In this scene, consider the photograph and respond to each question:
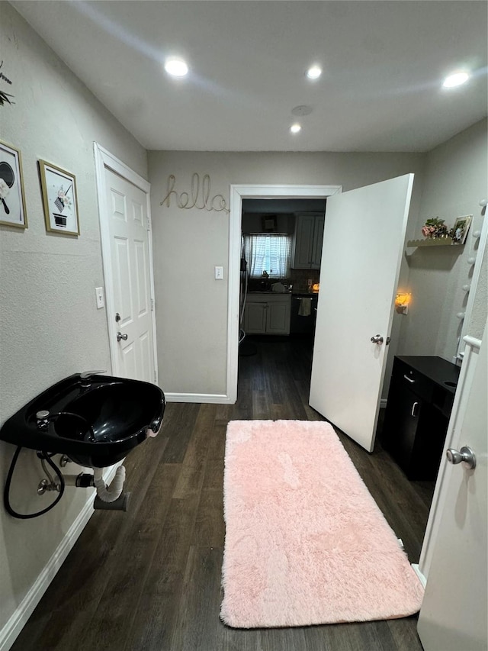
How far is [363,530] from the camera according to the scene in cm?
147

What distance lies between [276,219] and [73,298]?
4460 millimetres

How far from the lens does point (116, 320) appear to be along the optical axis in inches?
71.7

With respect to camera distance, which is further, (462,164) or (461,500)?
(462,164)

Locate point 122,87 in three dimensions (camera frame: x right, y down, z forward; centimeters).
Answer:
(-65, -126, 143)

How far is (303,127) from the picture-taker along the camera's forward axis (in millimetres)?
1831

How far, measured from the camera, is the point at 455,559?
872 millimetres

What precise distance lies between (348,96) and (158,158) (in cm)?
154

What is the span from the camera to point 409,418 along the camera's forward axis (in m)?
1.86

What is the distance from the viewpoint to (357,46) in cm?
113

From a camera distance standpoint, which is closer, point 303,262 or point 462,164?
point 462,164

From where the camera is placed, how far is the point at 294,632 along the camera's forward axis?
1.08 meters

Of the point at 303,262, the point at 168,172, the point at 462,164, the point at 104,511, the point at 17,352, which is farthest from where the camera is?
the point at 303,262

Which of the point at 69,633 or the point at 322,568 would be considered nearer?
the point at 69,633

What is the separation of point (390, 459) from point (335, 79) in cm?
243

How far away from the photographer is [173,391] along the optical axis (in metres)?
2.79

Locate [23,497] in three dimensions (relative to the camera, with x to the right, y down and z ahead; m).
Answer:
(-0.89, 0.69, 1.09)

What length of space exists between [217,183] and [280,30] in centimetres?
133

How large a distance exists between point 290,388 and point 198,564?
2054mm

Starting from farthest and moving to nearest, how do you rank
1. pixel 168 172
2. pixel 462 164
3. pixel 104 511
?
pixel 168 172 → pixel 462 164 → pixel 104 511

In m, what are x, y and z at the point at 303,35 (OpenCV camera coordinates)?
(0.24, -1.16, 1.08)

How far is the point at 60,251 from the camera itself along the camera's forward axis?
1263 millimetres

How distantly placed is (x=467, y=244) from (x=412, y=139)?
89cm
